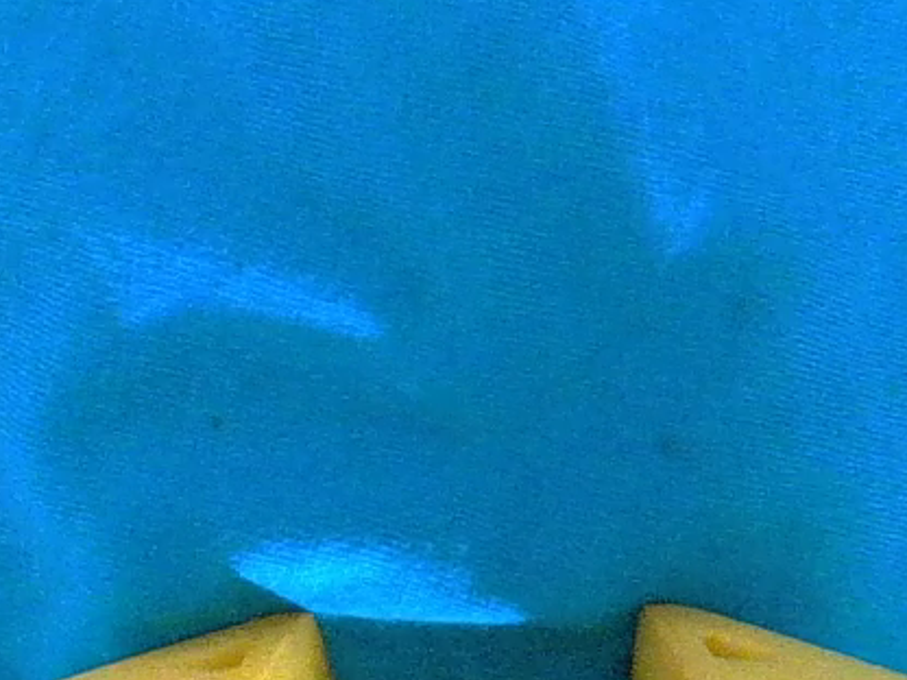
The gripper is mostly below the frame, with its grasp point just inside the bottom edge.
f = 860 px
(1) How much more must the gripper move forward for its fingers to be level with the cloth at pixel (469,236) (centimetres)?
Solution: 1.2 centimetres
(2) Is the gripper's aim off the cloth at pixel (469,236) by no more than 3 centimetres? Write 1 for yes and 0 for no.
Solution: 0
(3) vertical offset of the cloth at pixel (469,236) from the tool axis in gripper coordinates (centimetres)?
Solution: 4.4 centimetres up
